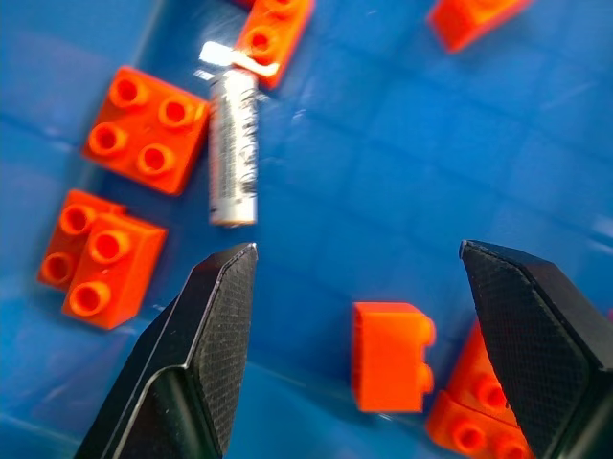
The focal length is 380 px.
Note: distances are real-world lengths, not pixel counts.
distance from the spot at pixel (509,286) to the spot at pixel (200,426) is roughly 6.6 cm
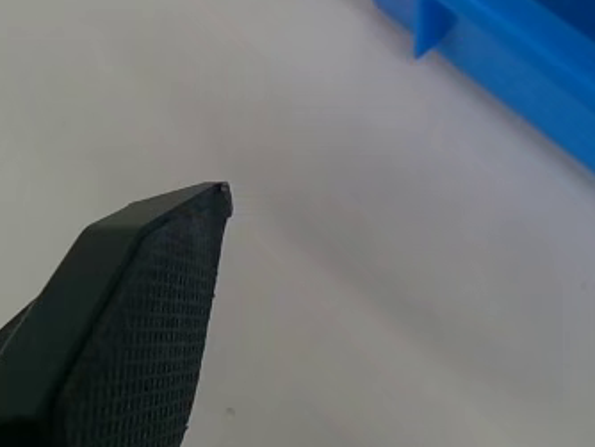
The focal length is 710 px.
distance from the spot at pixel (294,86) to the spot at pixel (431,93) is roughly 4.4 cm
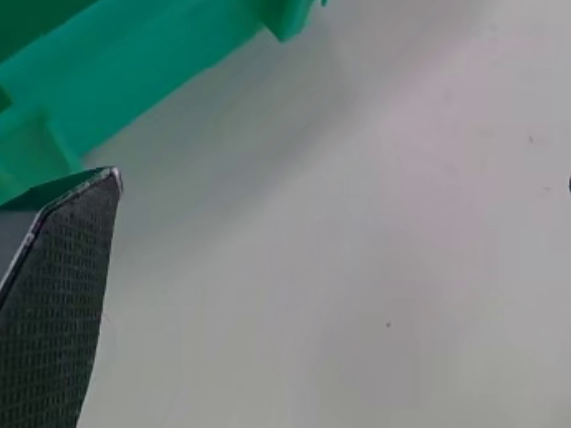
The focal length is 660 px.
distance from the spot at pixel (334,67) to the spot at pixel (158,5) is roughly 8.8 cm
